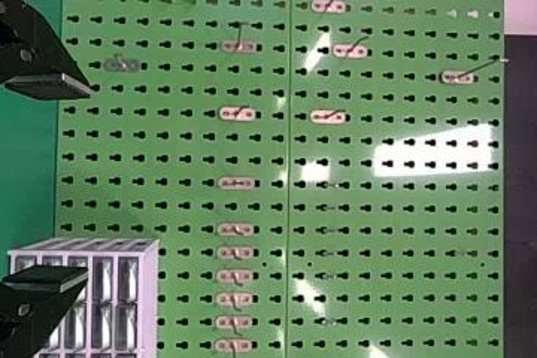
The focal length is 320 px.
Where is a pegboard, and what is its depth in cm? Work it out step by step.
Pixel: (370, 208)
Edges: (60, 179), (500, 179)
Apparent span = 500 - 60 = 440 px
Physical span ≈ 85.0 cm
Depth = focal length × physical span / apparent span = 320 × 85.0 / 440 = 61.8 cm
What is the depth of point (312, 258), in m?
0.610
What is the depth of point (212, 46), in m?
0.635
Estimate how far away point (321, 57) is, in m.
0.618
